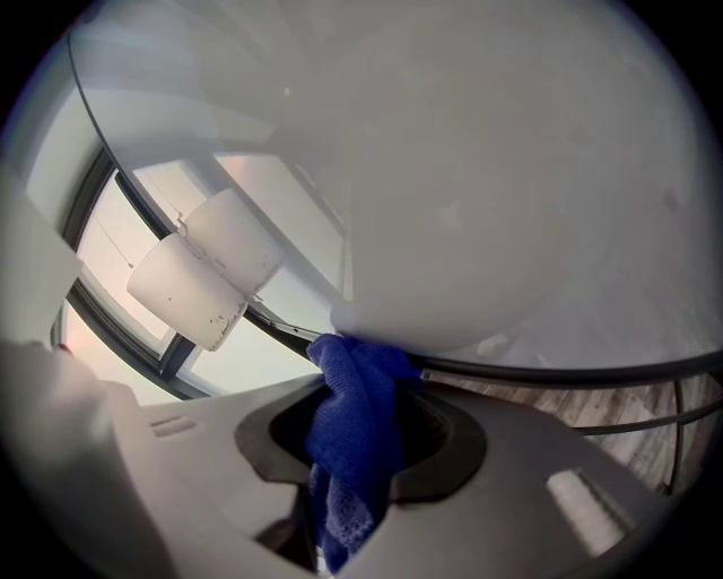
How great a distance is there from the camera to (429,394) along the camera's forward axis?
0.240 feet

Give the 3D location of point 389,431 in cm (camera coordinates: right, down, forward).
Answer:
(1.5, 7.5, 7.3)

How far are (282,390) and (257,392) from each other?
1.3 cm

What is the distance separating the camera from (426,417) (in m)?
0.065

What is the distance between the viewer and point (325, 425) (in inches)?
2.60

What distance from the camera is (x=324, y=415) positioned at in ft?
0.228

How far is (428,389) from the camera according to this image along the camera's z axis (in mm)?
78

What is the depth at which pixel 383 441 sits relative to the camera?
0.227ft

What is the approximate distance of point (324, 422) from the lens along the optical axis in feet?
0.220

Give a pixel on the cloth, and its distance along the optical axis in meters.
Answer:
(355, 418), 0.067 meters

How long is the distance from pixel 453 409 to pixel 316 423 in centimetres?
6.3

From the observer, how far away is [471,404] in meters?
0.059

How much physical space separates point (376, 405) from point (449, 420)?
0.038 metres

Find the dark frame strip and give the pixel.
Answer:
[545, 374]

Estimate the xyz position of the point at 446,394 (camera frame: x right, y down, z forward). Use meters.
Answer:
(0.042, 0.052, 0.071)
